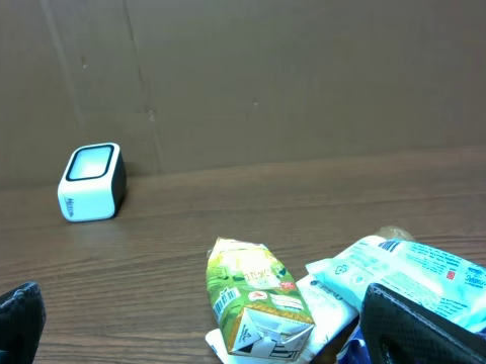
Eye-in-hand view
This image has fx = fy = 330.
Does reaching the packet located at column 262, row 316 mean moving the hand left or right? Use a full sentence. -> Aligning the TCP with the packet located at column 262, row 316 requires a shift to the right.
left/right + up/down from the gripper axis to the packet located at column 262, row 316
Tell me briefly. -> It's 4.3 centimetres right and 11.0 centimetres down.
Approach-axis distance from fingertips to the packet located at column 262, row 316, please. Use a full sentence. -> Along the gripper's pointing direction, the packet located at column 262, row 316 lies ahead of the fingertips by 9.7 centimetres.
